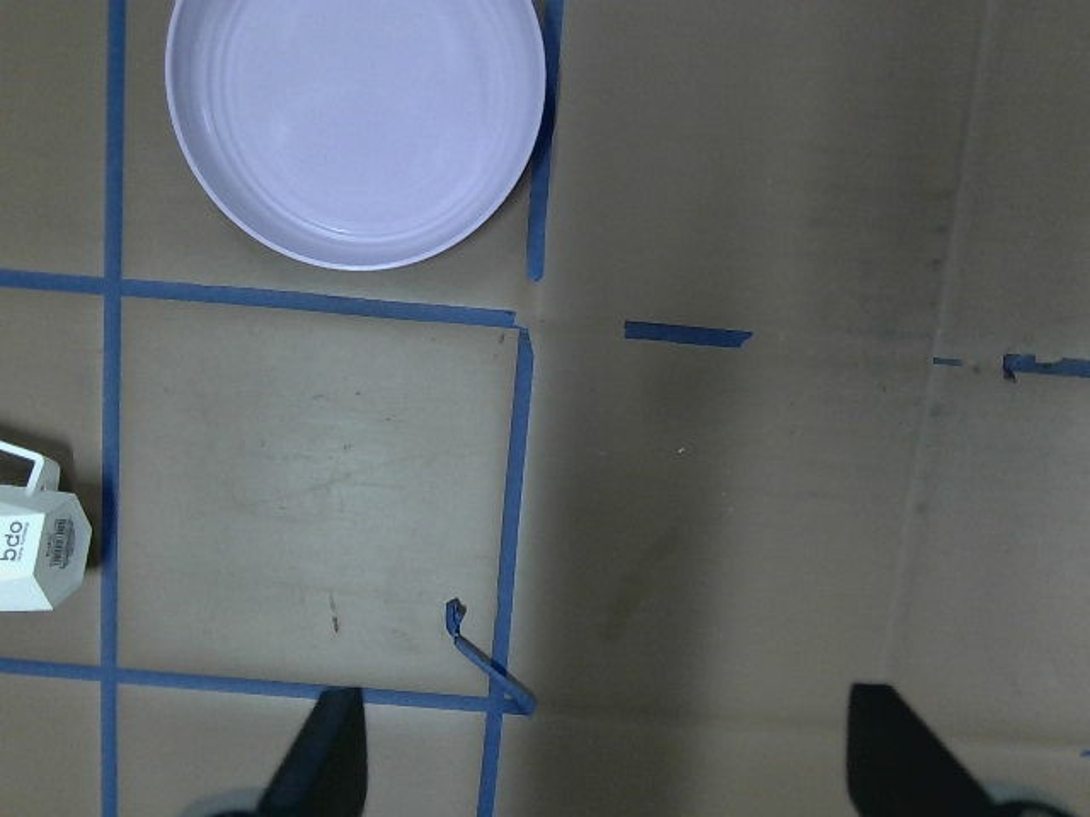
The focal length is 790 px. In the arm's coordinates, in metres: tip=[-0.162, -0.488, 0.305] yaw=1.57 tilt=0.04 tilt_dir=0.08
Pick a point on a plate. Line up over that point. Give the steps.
Plate: at (358, 131)
Where the gripper would land: (569, 434)
Gap right in the image ≈ -0.115 m
Gap up in the image ≈ 0.173 m
Image right, in the arm's axes = (cos(yaw), sin(yaw)) = (cos(1.57), sin(1.57)) = (0.001, 1.000)
Image up, in the arm's axes = (-sin(yaw), cos(yaw)) = (-1.000, 0.001)
Move = gap right × image right + gap up × image up = -0.115 × (0.001, 1.000) + 0.173 × (-1.000, 0.001) = (-0.173, -0.115) m
Target = tip + move = (-0.162, -0.488) + (-0.173, -0.115) = (-0.335, -0.603) m
Length of the move = √((-0.173)² + (-0.115)²) = 0.208 m
Already lined up (within 0.02 m)? 0.208 ≥ 0.02, so no
